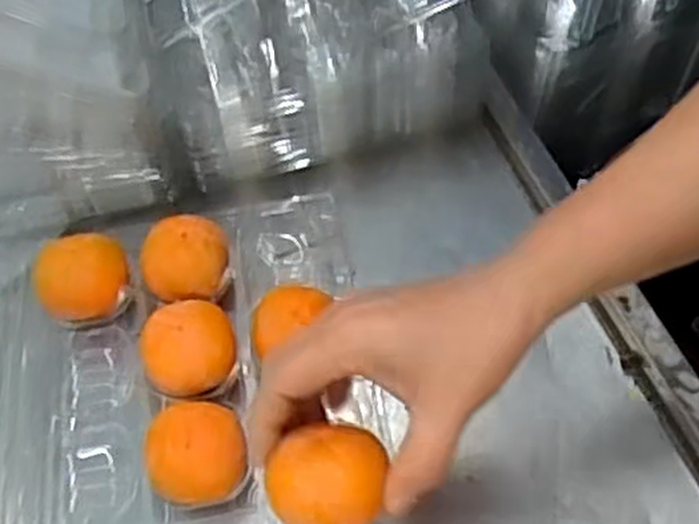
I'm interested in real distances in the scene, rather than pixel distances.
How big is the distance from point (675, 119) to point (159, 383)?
11.77 inches

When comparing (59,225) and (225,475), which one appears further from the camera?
(59,225)

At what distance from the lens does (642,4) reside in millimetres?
725

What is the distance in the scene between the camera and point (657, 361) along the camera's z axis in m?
0.485

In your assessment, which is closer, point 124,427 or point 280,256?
point 124,427

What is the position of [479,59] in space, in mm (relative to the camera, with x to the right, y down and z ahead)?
(84, -131, 561)

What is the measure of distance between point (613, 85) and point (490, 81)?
222mm

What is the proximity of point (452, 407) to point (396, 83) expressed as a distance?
0.860ft

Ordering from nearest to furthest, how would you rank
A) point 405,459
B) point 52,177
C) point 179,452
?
point 405,459 < point 179,452 < point 52,177

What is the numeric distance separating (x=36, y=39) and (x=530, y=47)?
1.364 ft

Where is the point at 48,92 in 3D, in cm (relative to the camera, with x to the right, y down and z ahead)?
(-17.3, -9.7, 49.4)

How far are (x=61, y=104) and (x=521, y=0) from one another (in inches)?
16.88

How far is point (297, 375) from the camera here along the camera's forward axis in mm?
362

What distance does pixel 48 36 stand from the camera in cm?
49.9

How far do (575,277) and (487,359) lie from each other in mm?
50

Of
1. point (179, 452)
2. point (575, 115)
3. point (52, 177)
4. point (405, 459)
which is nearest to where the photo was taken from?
point (405, 459)

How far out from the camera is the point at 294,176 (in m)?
0.594

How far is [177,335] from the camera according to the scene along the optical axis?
0.483 m

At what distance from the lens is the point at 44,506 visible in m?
0.470

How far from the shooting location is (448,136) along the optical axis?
59.7 cm

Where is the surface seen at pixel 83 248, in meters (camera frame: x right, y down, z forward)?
(-0.161, -0.008, 0.522)

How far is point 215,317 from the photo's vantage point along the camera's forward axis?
49.6 cm
